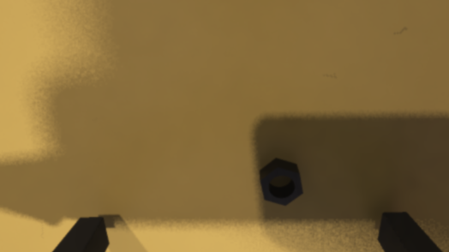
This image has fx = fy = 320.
The horizontal and vertical correction to target the nut is 1.4 centimetres right and 1.3 centimetres up.
The left/right gap between the gripper fingers and pixel (330, 110) measures 2.7 centimetres right.
To center pixel (74, 153) on the tool axis, the gripper moves 5.7 centimetres left and 2.5 centimetres up.
